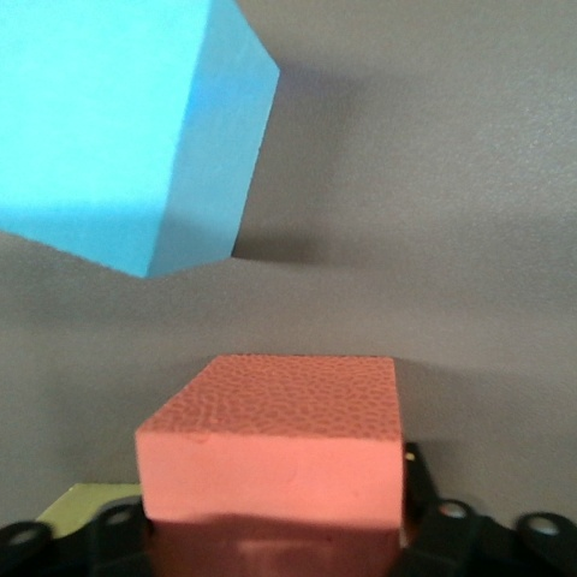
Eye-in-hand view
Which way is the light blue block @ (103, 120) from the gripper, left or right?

Left

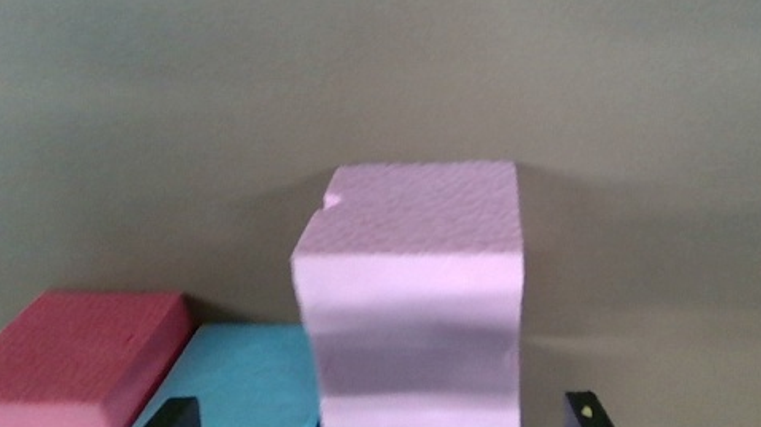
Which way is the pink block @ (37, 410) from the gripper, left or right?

Left

